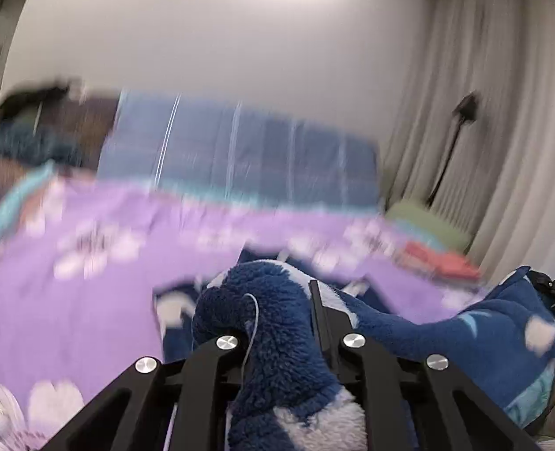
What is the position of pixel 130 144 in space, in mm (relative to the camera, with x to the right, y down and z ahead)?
(-630, -340, 1000)

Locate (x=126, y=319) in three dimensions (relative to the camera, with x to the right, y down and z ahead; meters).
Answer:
(-0.233, 0.144, 0.352)

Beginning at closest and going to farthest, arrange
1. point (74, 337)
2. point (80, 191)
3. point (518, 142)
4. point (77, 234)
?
point (74, 337)
point (77, 234)
point (80, 191)
point (518, 142)

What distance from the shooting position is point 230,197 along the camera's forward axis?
1.150m

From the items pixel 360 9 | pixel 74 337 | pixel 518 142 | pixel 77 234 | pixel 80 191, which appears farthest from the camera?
pixel 360 9

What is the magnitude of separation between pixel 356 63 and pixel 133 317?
70.56 inches

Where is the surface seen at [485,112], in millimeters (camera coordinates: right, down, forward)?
(1149, -629, 1084)

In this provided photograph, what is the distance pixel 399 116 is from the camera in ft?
5.669

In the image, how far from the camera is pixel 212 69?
4.127 feet

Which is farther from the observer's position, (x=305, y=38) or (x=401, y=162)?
(x=401, y=162)

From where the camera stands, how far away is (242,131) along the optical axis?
1.250 metres

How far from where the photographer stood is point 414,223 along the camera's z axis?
4.434 ft

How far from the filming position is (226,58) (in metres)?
1.260

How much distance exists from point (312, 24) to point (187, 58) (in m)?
0.770

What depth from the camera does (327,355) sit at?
0.074 m

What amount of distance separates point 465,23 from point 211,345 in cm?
211.5

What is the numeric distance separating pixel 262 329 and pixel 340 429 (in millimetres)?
42

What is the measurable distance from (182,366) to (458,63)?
1.950 meters

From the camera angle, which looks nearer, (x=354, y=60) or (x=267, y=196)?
(x=267, y=196)

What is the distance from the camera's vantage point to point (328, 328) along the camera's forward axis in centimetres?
8.6

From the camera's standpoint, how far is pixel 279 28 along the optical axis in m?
1.266

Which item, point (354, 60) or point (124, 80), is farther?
point (354, 60)

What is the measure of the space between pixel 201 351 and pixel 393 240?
1.105 meters
